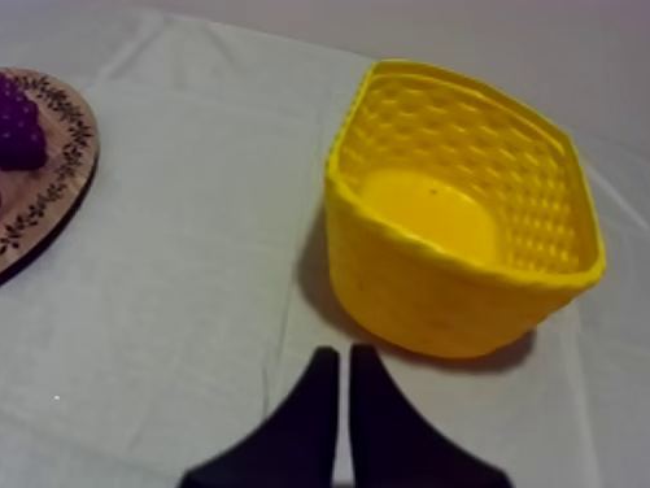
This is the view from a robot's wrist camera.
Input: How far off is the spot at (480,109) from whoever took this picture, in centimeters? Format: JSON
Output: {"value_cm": 40.5}
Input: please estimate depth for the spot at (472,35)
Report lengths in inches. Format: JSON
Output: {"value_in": 23.1}
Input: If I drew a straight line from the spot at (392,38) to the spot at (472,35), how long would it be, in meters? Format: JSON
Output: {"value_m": 0.104}
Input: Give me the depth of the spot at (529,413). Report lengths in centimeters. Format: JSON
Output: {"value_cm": 30.9}
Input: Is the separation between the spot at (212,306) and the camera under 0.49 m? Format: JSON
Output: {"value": true}
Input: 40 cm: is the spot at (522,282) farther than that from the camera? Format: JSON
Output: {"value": false}
